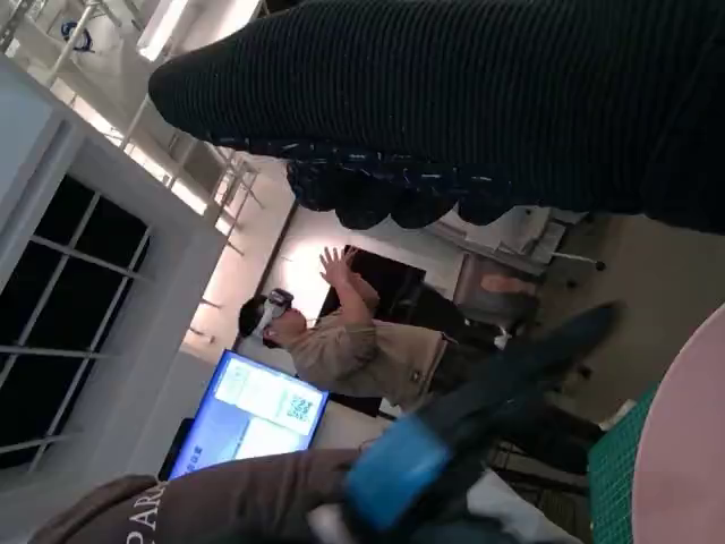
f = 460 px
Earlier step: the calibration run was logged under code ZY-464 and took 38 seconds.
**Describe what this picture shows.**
It is a tilted view of a room where a person wearing a headset holds up their hands near a lit screen, with dark ribbed material, a dark brown garment with lettering, and part of a pink object close to the camera.

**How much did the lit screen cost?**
The photo doesn't show what the screen cost, so I can't tell.

**distance from camera to the spot at <572, 67>? (in centimeters) No need to be exact.**
approx. 8 centimeters

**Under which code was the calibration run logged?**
The calibration run was logged under code ZY-464.

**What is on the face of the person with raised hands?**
A headset that covers the eyes is on that person's face.

**Please determine how far apart the person at <352, 340> and the spot at <628, 96> are. (in centimeters) No need to be exact.**
approx. 131 centimeters

